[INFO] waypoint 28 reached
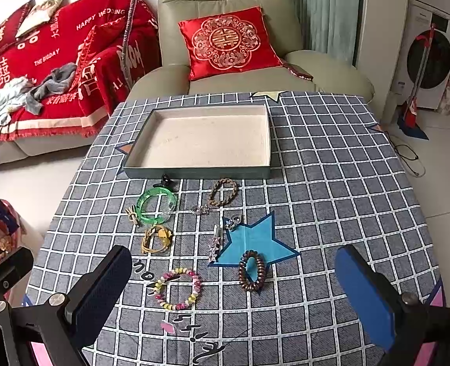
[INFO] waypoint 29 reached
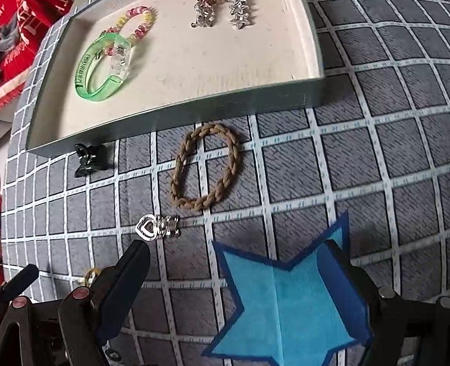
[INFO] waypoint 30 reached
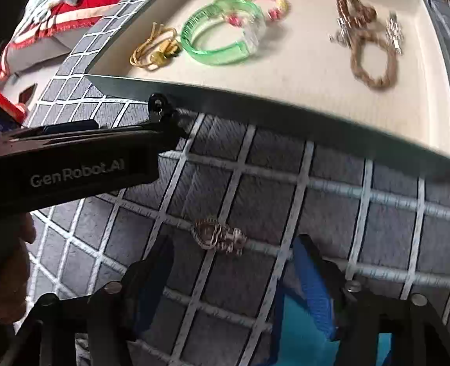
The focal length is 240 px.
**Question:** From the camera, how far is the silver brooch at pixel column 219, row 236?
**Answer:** About 13.6cm

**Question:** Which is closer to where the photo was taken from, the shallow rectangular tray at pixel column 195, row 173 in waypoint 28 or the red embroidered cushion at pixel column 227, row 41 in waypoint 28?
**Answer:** The shallow rectangular tray

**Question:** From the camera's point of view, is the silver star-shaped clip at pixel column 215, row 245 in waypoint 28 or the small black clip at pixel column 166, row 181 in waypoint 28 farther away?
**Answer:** The small black clip

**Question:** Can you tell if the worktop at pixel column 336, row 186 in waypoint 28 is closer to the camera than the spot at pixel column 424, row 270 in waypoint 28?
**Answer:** No

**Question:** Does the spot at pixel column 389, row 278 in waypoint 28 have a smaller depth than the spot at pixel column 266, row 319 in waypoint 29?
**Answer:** No

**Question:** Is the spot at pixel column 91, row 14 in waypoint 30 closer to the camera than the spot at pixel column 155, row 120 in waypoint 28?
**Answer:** No

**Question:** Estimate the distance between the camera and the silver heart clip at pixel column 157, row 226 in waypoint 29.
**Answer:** About 16.7cm

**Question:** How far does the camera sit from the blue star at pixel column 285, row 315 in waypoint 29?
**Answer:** About 13.3cm

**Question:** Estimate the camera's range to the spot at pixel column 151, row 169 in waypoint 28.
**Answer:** About 45.4cm

